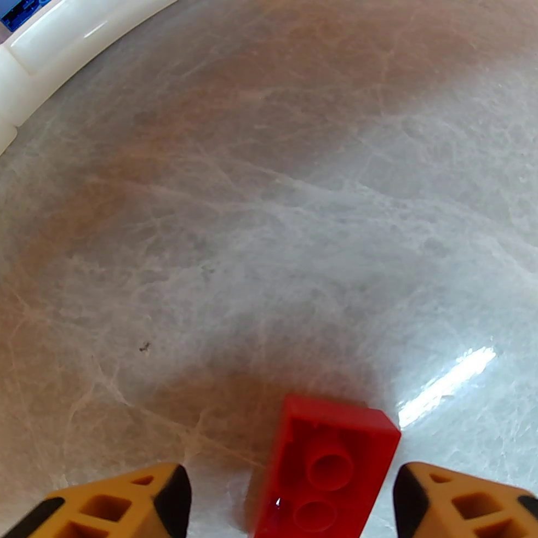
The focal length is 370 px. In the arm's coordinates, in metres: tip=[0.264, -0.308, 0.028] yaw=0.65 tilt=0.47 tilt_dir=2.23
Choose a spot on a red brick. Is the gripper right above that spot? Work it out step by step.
Red brick: pixel (325, 482)
Going straight down, the gripper lands at: (263, 452)
Error right in the picture ≈ 0.016 m
Error up in the picture ≈ -0.005 m
Picture right, in the arm's axes = (cos(yaw), sin(yaw)) = (cos(0.65), sin(0.65)) = (0.796, 0.605)
Picture up, in the arm's axes = (-sin(yaw), cos(yaw)) = (-0.605, 0.796)
Move = error right · picture right + error up · picture up = 0.016 · (0.796, 0.605) + (-0.005) · (-0.605, 0.796) = (0.016, 0.006) m
Target = tip + move = (0.264, -0.308) + (0.016, 0.006) = (0.280, -0.302) m
Distance to move = √(0.016² + 0.006²) = 0.017 m
Lined up (within 0.02 m)? 0.017 < 0.02, so yes
